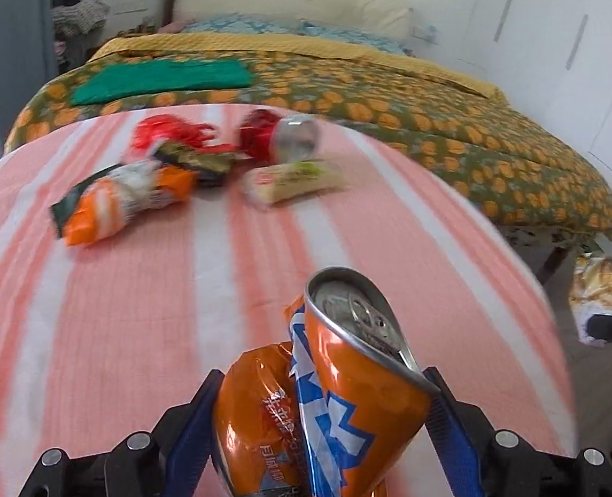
Q: How much distance separates the camera from the spot at (79, 376) (millimeters)? Reply in plain English.
A: The depth of the spot at (79, 376) is 127 mm.
Q: Can you tell how far the spot at (249, 216) is from the camera (millimeters)? Reply in plain English.
A: The z-distance from the camera to the spot at (249, 216) is 248 mm.
Q: Looking at this photo, is the spot at (92, 199) or the spot at (285, 222) farther from where the picture was taken? Reply in plain English.
A: Ranking the spot at (92, 199) and the spot at (285, 222) by depth, the farther comes out as the spot at (285, 222).
Q: Please tell me the depth of the spot at (594, 286) as seen from the camera. (Unit: millimeters) Reply in plain English.
A: From the viewpoint of this photo, the spot at (594, 286) is 176 mm away.
Q: What's the distance from my viewpoint to the spot at (281, 237) (millimeters)? Reply in plain English.
A: The distance from the camera to the spot at (281, 237) is 233 mm.
Q: How far apart are the spot at (312, 258) and the spot at (92, 199) in real space, point to point (millimeters)? Reply in plain English.
A: From the spot at (312, 258) to the spot at (92, 199) it is 159 mm.
Q: Quick one: depth of the spot at (312, 258) (millimeters)? Reply in plain English.
A: From where the picture was taken, the spot at (312, 258) is about 221 mm away.
Q: How far from the spot at (594, 286) is the spot at (285, 222) (millimeters)? Reply in plain English.
A: The real-world distance between the spot at (285, 222) and the spot at (594, 286) is approximately 247 mm.
